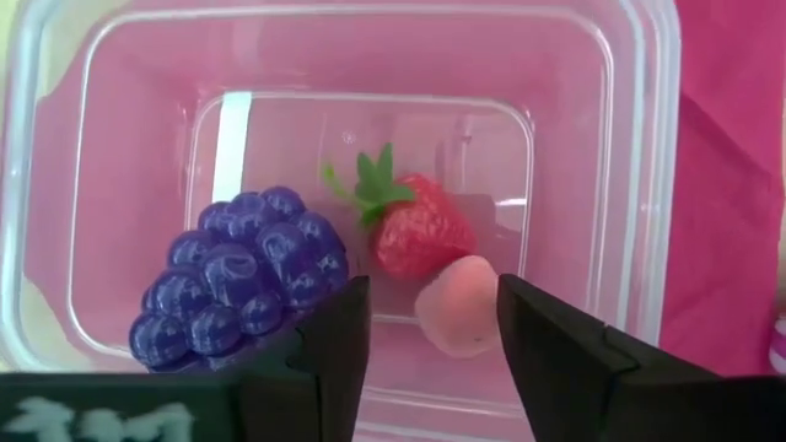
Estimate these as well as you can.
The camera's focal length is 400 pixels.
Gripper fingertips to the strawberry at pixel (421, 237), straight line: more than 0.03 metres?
no

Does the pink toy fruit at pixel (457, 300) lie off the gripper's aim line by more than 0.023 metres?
no

